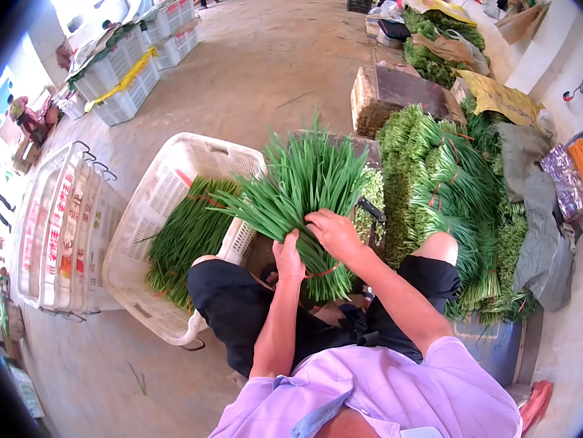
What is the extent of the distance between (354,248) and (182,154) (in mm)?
807

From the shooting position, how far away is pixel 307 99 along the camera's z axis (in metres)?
1.288

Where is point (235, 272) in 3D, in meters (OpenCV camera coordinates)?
(-0.133, 0.124, 0.505)

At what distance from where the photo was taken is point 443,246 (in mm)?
463

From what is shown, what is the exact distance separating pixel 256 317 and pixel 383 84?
118.5 centimetres

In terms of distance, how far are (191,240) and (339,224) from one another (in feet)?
2.139

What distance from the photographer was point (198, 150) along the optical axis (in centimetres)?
84.2

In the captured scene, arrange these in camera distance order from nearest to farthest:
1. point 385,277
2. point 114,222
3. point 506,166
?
1. point 385,277
2. point 506,166
3. point 114,222

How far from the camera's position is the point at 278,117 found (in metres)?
1.207

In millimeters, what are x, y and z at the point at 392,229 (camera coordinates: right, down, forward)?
(425, 46, 876)

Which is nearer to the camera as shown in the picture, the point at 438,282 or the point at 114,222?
the point at 438,282

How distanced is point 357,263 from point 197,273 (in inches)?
13.62

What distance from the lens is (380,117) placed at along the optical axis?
3.321 ft

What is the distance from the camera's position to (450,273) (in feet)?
1.448

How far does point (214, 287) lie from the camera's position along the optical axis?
447 mm

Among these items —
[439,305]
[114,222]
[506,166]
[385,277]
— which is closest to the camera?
[385,277]

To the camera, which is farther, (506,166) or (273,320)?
(506,166)

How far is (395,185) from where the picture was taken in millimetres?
927

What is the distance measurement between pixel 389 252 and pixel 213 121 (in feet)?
4.059

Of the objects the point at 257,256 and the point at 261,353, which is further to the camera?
the point at 257,256

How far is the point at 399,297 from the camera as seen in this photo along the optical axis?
0.385 metres

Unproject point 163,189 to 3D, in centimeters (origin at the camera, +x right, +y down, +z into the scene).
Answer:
(-55.1, -12.5, 84.3)

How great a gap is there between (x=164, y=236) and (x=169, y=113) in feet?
3.409
